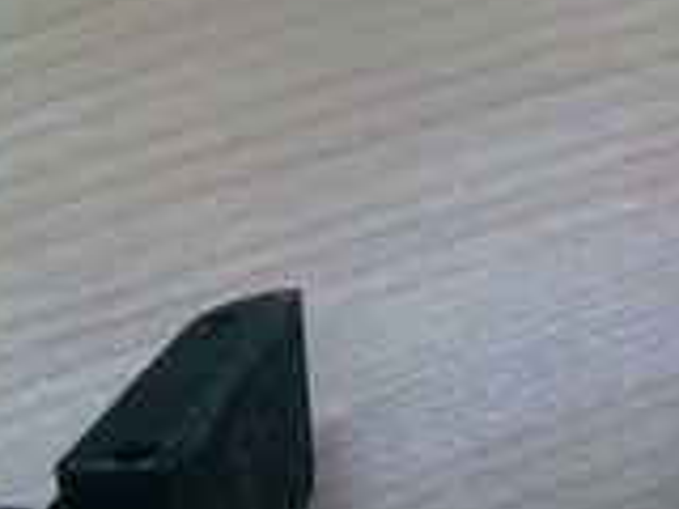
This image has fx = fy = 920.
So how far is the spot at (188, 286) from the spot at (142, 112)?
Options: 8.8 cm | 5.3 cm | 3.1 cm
3.1 cm
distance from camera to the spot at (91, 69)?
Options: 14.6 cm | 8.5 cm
14.6 cm
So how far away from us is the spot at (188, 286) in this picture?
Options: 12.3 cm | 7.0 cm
12.3 cm
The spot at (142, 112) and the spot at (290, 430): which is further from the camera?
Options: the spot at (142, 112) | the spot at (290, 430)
the spot at (142, 112)
